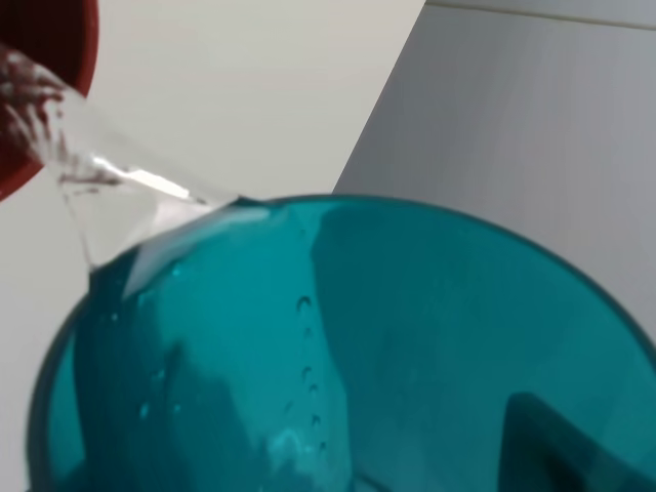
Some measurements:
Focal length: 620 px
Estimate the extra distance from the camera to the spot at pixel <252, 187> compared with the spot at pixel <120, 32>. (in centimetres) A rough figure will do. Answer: 10
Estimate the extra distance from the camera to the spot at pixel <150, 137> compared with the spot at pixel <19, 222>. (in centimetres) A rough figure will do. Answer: 5
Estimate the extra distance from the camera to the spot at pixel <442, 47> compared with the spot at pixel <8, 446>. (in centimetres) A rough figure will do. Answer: 27
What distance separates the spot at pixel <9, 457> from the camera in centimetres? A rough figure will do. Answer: 28
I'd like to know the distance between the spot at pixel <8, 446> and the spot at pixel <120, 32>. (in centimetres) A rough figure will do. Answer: 19
